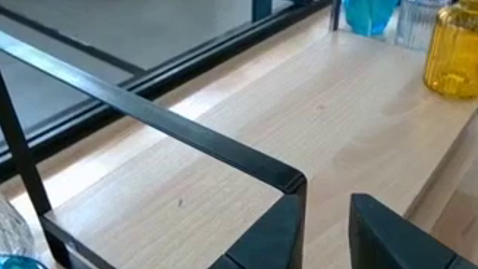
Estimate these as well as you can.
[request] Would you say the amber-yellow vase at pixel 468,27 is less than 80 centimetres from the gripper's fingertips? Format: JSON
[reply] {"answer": true}
